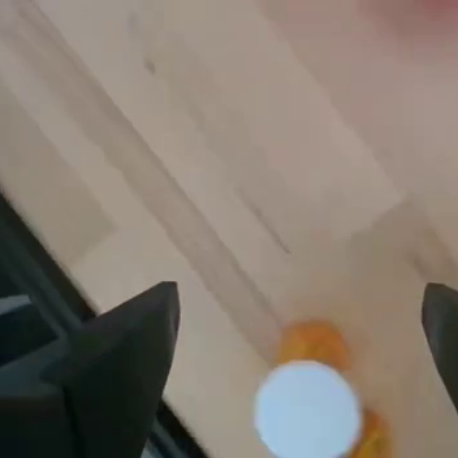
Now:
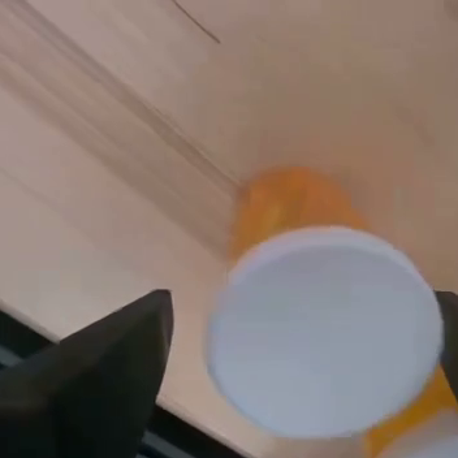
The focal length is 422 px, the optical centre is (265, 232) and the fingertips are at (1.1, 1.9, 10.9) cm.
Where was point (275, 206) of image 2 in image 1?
[303, 343]
